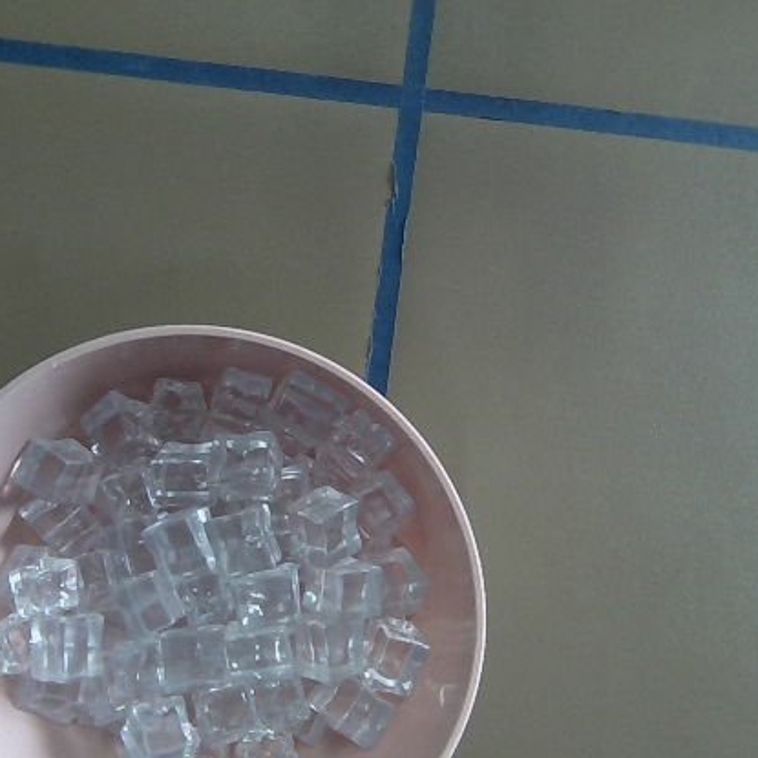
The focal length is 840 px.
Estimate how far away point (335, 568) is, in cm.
32.3
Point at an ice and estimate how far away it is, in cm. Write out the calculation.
Location: (57, 470)
Edge pixels: (21, 451), (96, 489)
Apparent size = sqrt((96 - 21)^2 + (489 - 451)^2) = 84 px
True size ≈ 3.1 cm
Depth = focal length * true size / apparent size = 840 * 3.1 / 84 = 31.0 cm
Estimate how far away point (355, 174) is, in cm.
37.5
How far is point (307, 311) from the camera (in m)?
0.38
